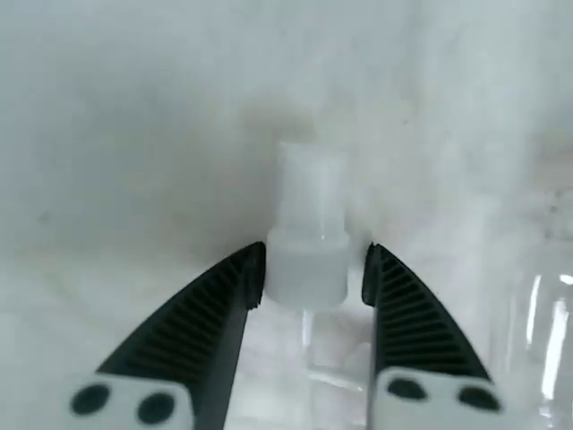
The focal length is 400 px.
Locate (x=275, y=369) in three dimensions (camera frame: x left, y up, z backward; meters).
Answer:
(0.007, -0.055, -0.145)

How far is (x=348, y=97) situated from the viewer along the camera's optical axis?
0.118 m

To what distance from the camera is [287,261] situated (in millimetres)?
123

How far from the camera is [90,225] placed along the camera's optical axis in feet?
0.413

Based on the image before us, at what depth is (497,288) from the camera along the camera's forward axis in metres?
0.138

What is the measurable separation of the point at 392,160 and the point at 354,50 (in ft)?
0.112

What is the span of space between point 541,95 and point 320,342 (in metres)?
0.106

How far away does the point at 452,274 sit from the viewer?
13.6cm

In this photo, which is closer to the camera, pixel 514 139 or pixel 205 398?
pixel 205 398

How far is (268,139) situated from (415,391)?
0.078 metres

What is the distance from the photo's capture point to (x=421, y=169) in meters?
0.126

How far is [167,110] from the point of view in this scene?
4.61 inches

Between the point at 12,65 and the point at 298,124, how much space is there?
8.1cm

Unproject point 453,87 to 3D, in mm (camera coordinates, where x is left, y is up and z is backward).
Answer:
(-46, 38, -119)

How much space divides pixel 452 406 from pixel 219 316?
55mm

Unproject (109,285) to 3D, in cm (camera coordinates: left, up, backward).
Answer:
(6.0, -2.3, -13.2)

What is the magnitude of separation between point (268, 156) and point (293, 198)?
1.5cm

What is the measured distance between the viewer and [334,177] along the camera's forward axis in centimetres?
12.5

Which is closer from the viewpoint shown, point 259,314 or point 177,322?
point 177,322

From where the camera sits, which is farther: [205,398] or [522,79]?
[522,79]

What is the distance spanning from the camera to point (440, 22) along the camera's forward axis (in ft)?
0.373
